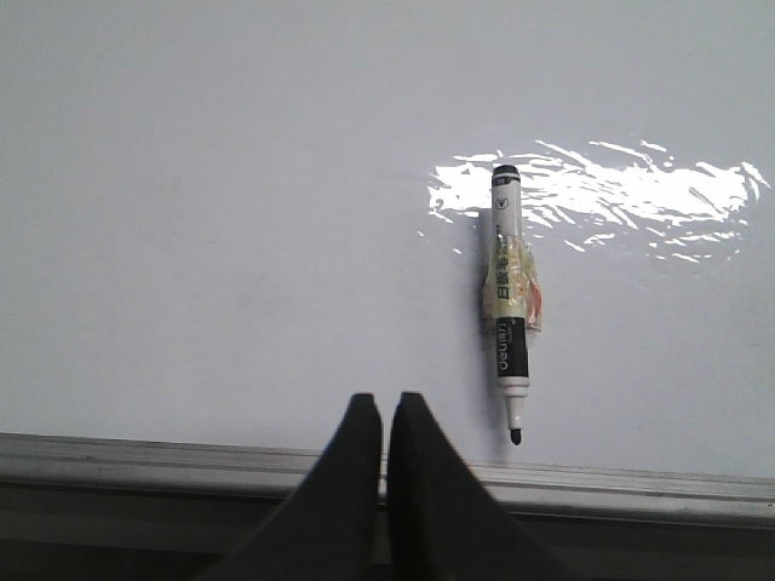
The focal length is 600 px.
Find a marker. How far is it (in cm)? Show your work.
Location: (510, 285)
Opposite edges: (497, 167), (525, 398)
Size in the image = √((525 − 497)² + (398 − 167)²) = 233 px
Physical size ≈ 11.6 cm
Depth = focal length × physical size / size in the image = 600 × 11.6 / 233 = 29.9 cm
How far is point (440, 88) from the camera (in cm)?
35.9
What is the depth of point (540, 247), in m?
0.325
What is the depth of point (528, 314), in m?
0.292
